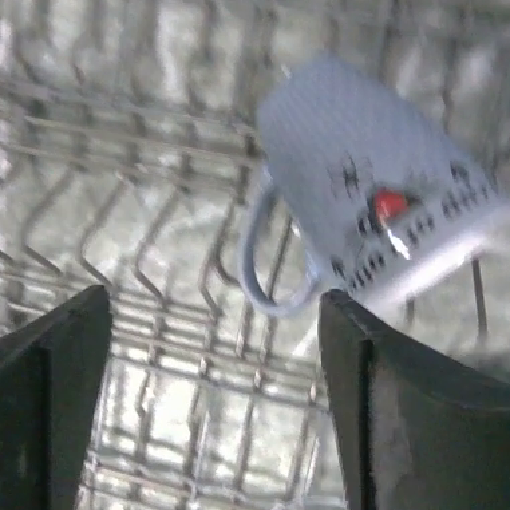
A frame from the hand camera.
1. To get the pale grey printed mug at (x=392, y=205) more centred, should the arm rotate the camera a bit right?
yes
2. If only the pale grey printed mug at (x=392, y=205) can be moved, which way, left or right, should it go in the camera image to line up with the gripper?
left
